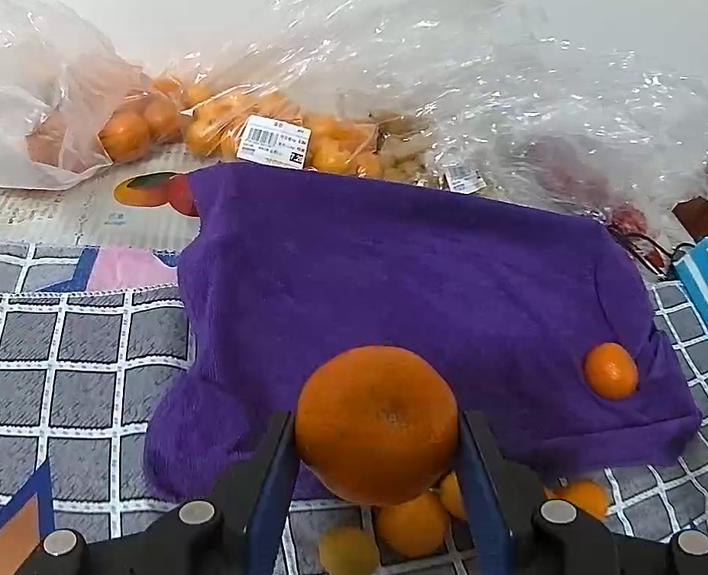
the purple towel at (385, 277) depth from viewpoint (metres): 0.322
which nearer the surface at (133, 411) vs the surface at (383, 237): surface at (133, 411)
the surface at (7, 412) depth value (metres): 0.193
